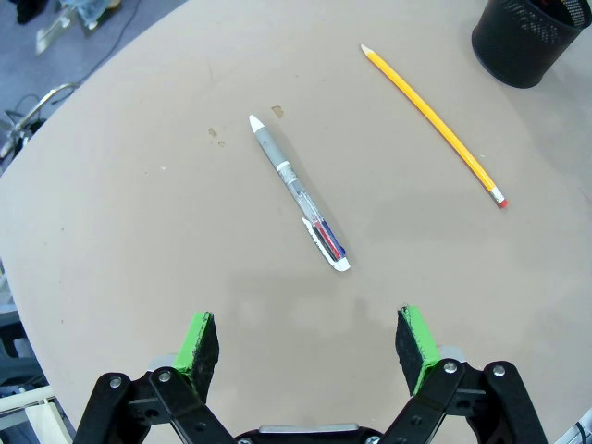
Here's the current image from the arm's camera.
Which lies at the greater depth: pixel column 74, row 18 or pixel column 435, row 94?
Pixel column 74, row 18.

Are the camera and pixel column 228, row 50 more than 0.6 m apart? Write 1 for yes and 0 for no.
0

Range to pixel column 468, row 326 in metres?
0.226 m.

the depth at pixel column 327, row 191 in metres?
0.254 m.

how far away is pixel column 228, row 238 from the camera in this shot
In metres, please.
0.261 m.

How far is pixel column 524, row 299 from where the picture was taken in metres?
0.220 m.

